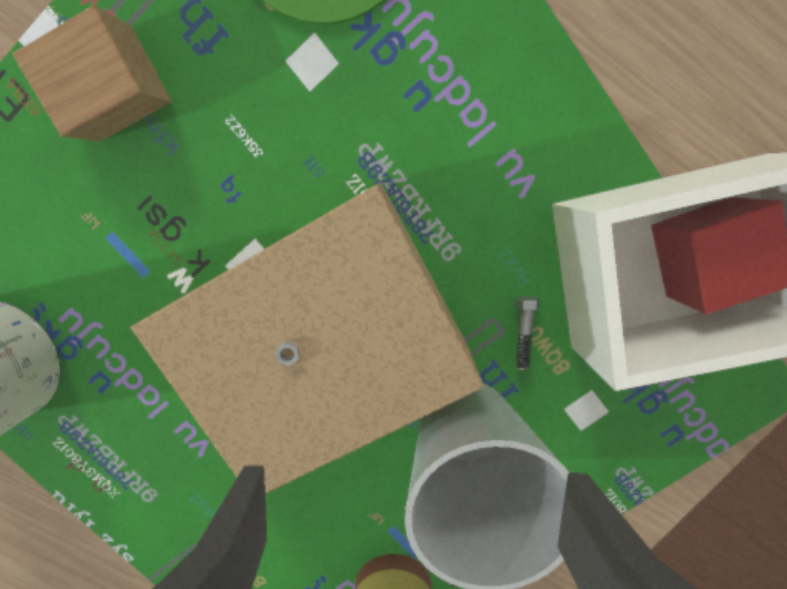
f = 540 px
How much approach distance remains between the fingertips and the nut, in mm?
121
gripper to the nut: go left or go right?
left
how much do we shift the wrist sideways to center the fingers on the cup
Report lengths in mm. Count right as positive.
+51
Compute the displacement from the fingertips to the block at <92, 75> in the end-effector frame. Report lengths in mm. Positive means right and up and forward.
[-139, +118, +162]
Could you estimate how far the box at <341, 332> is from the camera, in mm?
241
